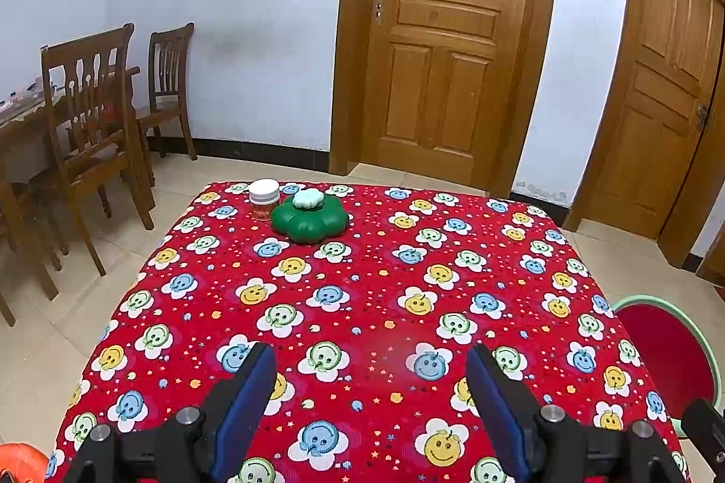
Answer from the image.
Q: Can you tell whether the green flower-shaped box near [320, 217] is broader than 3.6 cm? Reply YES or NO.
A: YES
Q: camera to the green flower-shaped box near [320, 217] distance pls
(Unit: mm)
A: Around 387 mm.
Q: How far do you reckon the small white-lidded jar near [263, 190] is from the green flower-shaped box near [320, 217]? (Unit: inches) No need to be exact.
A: That's roughly 3 in.
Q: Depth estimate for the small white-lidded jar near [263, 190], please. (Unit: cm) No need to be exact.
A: I'd estimate 40 cm.
